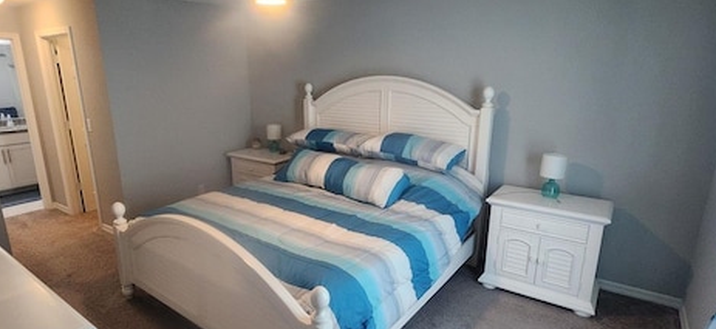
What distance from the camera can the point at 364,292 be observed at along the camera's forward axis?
5.95 feet

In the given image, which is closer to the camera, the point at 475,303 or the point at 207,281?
the point at 207,281

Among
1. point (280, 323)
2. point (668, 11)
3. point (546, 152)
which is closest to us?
point (280, 323)

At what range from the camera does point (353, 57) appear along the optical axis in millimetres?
3742

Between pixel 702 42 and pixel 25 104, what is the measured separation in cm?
564

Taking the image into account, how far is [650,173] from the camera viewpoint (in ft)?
8.93

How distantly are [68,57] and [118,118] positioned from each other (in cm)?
112

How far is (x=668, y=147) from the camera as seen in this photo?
2.65 metres

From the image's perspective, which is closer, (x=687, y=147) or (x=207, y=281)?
(x=207, y=281)

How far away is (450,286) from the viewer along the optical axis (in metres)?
3.01

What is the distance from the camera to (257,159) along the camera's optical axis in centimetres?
396

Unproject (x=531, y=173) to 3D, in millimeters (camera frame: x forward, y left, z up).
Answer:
(3121, -1265, -72)

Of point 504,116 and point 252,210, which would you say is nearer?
point 252,210

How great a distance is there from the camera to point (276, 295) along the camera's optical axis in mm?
1668

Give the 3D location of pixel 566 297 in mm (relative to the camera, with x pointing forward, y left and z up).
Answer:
(2704, -1326, -854)

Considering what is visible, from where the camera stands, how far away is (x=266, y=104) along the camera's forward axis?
14.5ft

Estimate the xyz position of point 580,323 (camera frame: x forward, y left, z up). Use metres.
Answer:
(2.59, -1.36, -0.98)

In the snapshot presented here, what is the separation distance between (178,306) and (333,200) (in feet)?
3.82

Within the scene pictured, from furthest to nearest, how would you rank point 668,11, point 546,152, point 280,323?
point 546,152, point 668,11, point 280,323

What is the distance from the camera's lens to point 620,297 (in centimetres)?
291

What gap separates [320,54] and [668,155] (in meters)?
2.77

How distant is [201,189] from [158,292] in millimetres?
1863

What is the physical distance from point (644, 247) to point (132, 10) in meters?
4.21
